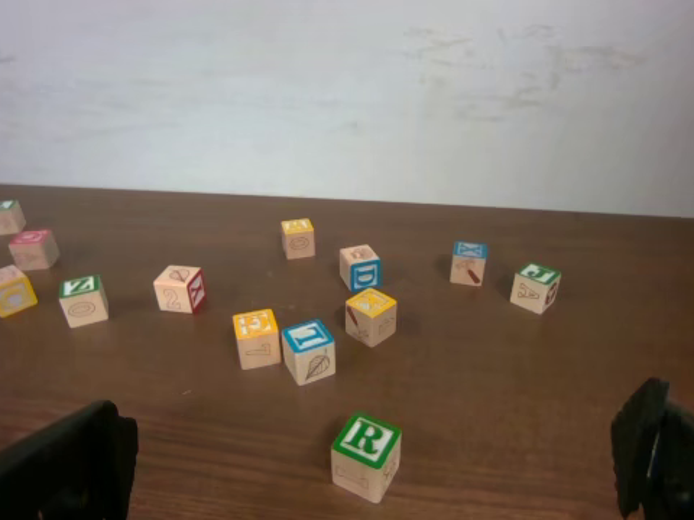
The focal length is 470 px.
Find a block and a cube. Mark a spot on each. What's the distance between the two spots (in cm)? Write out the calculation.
Block: at (367, 442), depth: about 25.8 cm
Cube: at (256, 324), depth: about 35.0 cm
Offset across the image: about 9.6 cm
Depth offset = 35.0 - 25.8 = 9.2 cm
Distance = sqrt(offset across the image^2 + depth offset^2) = sqrt(9.6^2 + 9.2^2) = 13.3 cm
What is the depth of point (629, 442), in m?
0.089
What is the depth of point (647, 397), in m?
0.087
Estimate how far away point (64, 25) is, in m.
0.565
